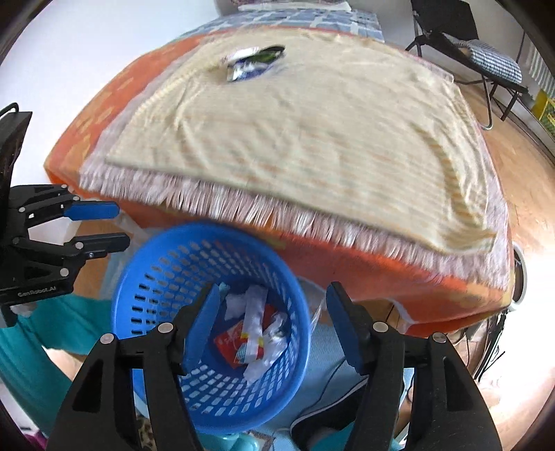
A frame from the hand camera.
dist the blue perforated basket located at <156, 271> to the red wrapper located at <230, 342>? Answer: 8.8 inches.
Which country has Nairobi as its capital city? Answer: Nairobi is the capital of Kenya.
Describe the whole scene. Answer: A table draped with layered cloths, the top one cream and striped, has a small item near its far end. Below its near edge is a blue basket with crumpled wrappers inside, and black gripper parts show at the left and bottom of the view. A dark folding chair stands on a wood-look floor in the background.
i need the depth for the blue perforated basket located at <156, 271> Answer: 10.7 inches.
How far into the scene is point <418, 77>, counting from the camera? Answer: 9.9 inches.
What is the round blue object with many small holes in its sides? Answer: It is a plastic basket.
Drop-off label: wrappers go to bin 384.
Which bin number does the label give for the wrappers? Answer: Bin 384
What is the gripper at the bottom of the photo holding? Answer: Nothing
